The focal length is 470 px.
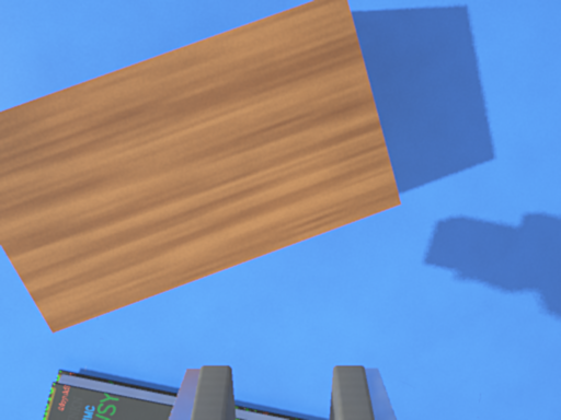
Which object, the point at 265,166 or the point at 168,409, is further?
the point at 168,409

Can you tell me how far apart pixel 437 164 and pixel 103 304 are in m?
0.146

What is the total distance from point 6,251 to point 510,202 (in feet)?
0.663

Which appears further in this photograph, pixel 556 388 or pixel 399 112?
pixel 556 388

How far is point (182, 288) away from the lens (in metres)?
0.205

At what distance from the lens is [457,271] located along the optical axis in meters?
0.222

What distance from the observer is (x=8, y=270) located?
192mm

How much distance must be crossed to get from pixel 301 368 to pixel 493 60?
16.3 cm

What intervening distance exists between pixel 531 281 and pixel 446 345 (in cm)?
5.2

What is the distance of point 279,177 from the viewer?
0.135 meters

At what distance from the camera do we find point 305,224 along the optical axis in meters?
0.141

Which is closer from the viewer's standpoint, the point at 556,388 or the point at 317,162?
the point at 317,162

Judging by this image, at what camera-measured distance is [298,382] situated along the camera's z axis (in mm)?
228

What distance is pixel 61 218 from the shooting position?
13.0cm

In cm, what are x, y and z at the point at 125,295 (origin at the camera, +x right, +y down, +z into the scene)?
(-4.6, 2.6, 13.9)

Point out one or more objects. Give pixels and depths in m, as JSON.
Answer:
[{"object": "block", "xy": [191, 163], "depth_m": 0.131}]

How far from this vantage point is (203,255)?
0.139 meters

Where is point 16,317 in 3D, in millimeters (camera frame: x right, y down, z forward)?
(-112, 46, 199)
